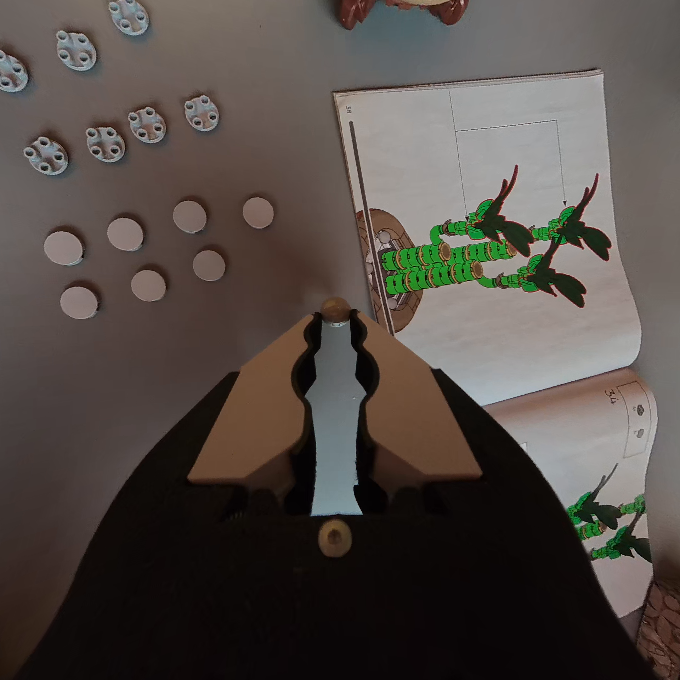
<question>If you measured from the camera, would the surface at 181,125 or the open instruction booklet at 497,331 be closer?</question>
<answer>surface at 181,125</answer>
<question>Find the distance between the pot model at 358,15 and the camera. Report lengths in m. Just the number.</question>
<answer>0.147</answer>
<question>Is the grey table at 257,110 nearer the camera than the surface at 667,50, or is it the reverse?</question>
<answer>grey table at 257,110</answer>
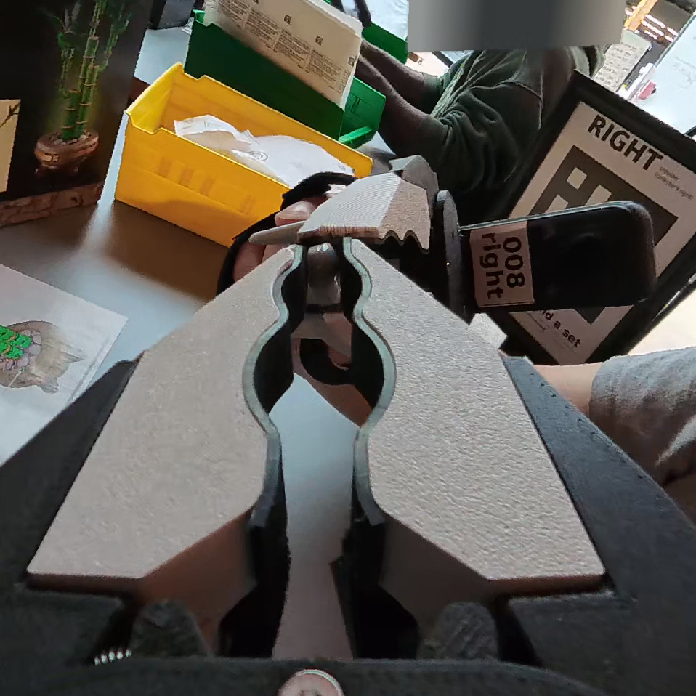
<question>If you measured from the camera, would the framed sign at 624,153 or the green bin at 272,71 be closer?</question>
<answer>framed sign</answer>
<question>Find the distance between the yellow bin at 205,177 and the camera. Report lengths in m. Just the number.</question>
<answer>0.582</answer>
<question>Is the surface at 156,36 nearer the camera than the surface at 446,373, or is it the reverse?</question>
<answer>surface at 446,373</answer>
